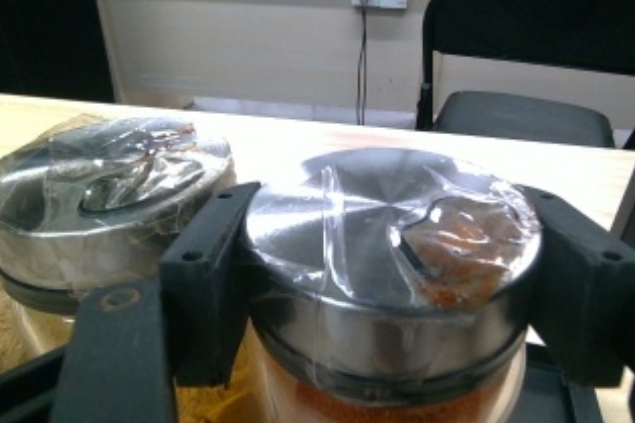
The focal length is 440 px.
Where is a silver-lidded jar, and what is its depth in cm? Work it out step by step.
Pixel: (393, 239)
Opposite edges: (253, 288), (528, 288)
Size in the image = 528 − 253 = 275 px
True size ≈ 4.6 cm
Depth = focal length × true size ÷ size in the image = 440 × 4.6 ÷ 275 = 7.4 cm
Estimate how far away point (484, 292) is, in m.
0.067
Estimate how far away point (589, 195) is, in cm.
35.9
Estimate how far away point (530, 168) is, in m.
0.395
